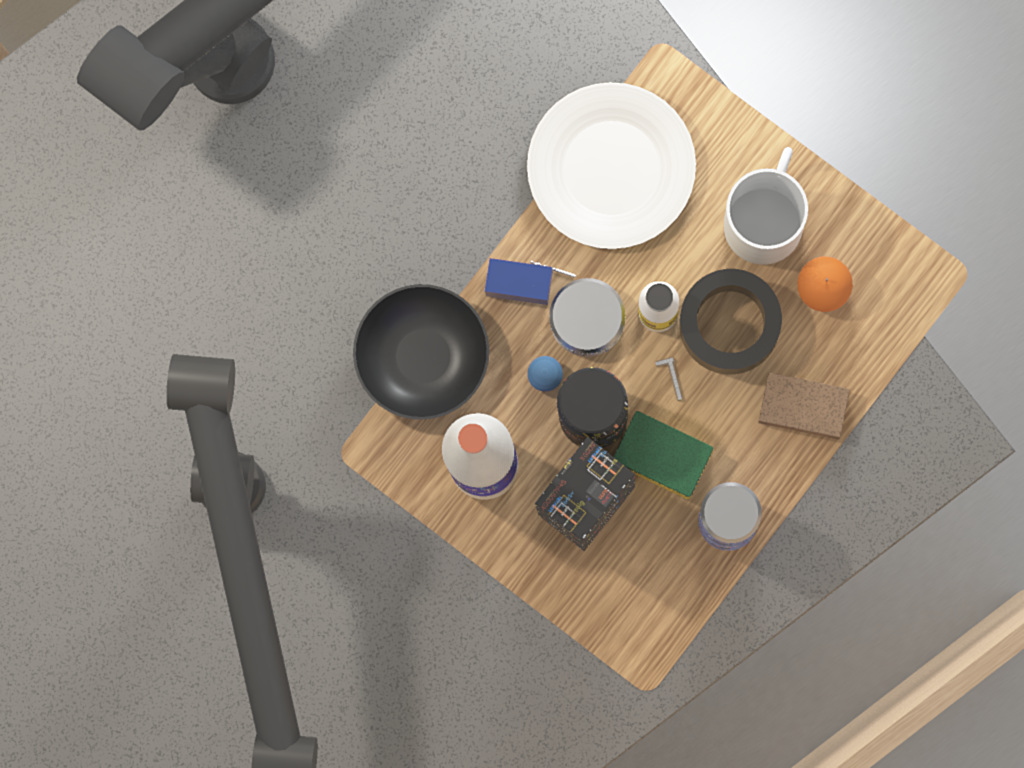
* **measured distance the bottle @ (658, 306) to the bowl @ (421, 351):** 0.29 meters
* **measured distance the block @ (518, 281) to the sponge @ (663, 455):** 0.25 meters
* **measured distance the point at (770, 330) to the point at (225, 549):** 0.69 meters
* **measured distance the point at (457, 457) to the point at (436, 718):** 0.35 meters
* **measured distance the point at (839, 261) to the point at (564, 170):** 0.33 meters
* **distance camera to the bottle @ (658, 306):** 3.69 meters
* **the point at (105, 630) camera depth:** 3.79 meters
